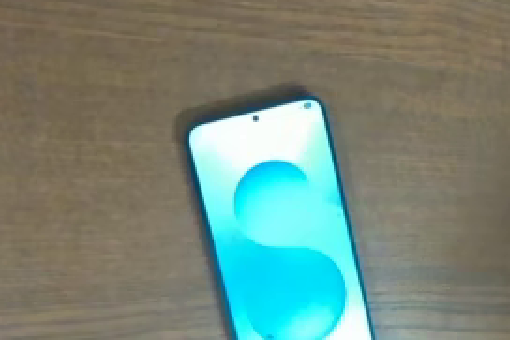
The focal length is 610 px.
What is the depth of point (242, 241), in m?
0.316
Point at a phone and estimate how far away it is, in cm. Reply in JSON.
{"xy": [263, 158], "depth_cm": 31.5}
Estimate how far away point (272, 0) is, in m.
0.325
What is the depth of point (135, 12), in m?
0.307
